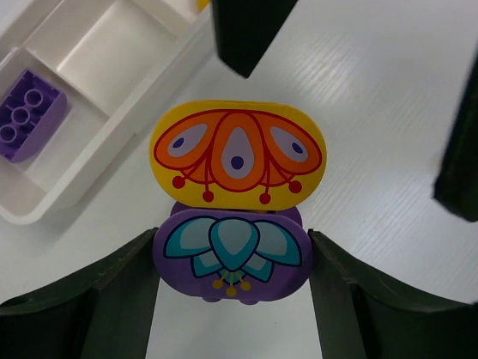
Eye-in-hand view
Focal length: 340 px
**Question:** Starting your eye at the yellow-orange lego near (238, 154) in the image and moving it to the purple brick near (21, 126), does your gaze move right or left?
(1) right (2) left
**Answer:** 2

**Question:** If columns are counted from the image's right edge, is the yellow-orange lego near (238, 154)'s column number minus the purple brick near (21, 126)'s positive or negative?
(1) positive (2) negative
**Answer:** 2

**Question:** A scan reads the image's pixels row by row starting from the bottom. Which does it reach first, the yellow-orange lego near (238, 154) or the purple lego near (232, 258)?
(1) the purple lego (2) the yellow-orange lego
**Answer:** 1

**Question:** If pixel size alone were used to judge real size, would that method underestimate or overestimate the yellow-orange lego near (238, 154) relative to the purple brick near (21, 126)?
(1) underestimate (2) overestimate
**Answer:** 2

